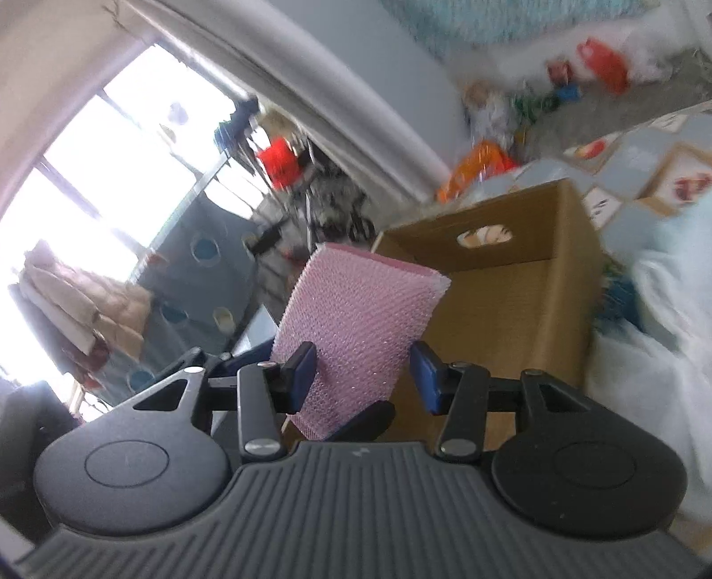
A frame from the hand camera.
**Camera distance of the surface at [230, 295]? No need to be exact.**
2.6 meters

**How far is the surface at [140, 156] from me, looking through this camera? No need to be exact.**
2.2 meters

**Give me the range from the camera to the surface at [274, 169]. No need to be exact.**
2.2 meters

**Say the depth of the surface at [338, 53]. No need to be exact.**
1.3 meters

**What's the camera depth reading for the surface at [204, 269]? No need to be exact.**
2.4 meters

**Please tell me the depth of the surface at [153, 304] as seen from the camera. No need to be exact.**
2.2 meters

